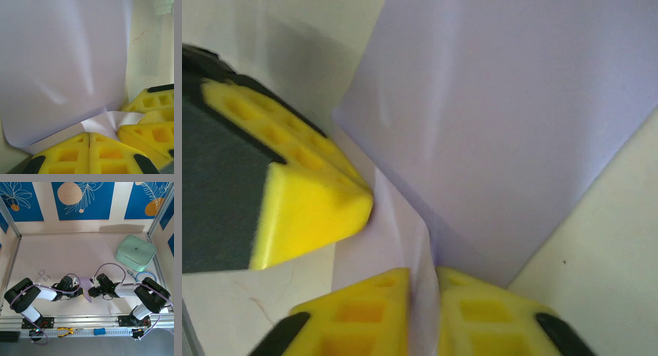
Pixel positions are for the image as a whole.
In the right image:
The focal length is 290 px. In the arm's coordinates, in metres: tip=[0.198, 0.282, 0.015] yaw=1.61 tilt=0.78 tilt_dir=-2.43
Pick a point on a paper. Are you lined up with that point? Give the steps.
Paper: pixel (494, 126)
Spot straight below the gripper: (422, 282)
Offset right in the picture: about 0.024 m
Offset up in the picture: about 0.048 m
Picture right, in the arm's axes = (cos(yaw), sin(yaw)) = (cos(1.61), sin(1.61)) = (-0.039, 0.999)
Picture up, in the arm's axes = (-sin(yaw), cos(yaw)) = (-0.999, -0.039)
Move = offset right * picture right + offset up * picture up = 0.024 * (-0.039, 0.999) + 0.048 * (-0.999, -0.039) = (-0.049, 0.022) m
Goal = tip + move = (0.198, 0.282) + (-0.049, 0.022) = (0.149, 0.304) m
Distance to move = sqrt((-0.049)^2 + 0.022^2) = 0.054 m
Lined up (within 0.02 m)? 0.054 >= 0.02, so no
